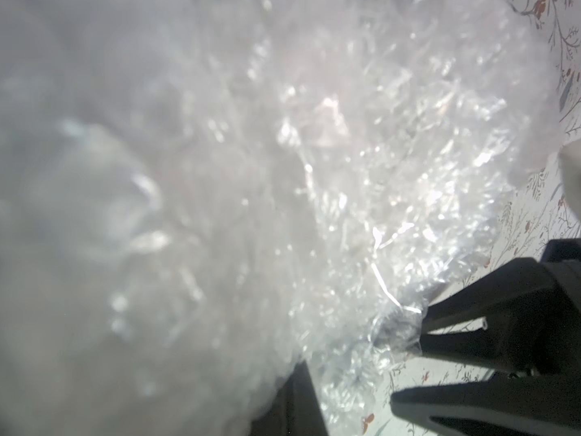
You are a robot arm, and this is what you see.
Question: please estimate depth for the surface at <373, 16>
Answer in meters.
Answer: 0.068

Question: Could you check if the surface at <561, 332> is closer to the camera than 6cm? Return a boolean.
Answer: false

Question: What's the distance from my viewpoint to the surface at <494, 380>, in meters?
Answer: 0.117

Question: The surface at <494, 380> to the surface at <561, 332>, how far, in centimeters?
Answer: 3.6

